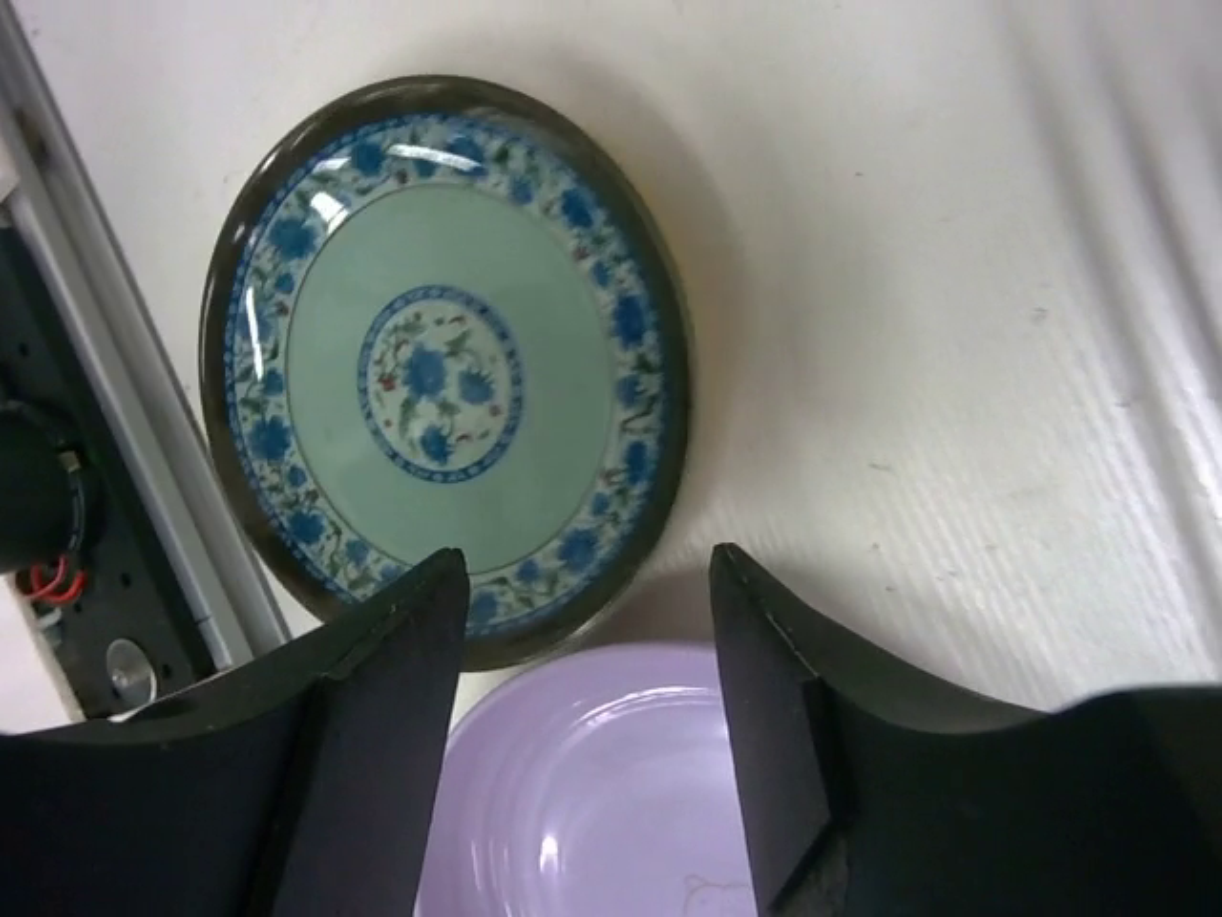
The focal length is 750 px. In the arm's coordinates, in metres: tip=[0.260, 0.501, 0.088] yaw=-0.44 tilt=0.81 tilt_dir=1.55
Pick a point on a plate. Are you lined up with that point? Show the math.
Plate: at (443, 352)
Spot straight below the gripper: (644, 528)
Gap right in the picture ≈ -0.057 m
Gap up in the picture ≈ 0.042 m
Picture right, in the arm's axes = (cos(yaw), sin(yaw)) = (cos(-0.44), sin(-0.44)) = (0.905, -0.426)
Picture up, in the arm's axes = (-sin(yaw), cos(yaw)) = (0.426, 0.905)
Move = gap right · picture right + gap up · picture up = -0.057 · (0.905, -0.426) + 0.042 · (0.426, 0.905) = (-0.034, 0.062) m
New position = tip + move = (0.260, 0.501) + (-0.034, 0.062) = (0.226, 0.563) m
Distance to move = √((-0.034)² + 0.062²) = 0.071 m
Lined up (within 0.02 m)? 0.071 ≥ 0.02, so no
